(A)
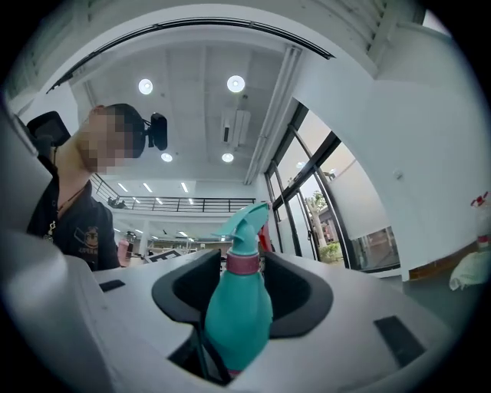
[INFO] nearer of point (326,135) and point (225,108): Point (326,135).
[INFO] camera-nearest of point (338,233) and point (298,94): Point (338,233).
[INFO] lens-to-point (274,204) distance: 4.27 m.
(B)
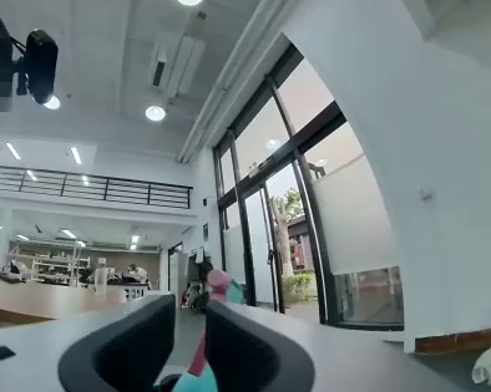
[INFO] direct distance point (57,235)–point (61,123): 3.14 m.
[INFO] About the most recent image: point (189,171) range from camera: 5.18 m.
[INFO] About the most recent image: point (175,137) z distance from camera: 4.90 m.
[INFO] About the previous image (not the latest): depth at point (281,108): 2.88 m.
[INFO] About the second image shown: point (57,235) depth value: 3.45 m.
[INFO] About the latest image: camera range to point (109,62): 2.70 m.
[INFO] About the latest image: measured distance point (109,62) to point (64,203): 3.30 m.
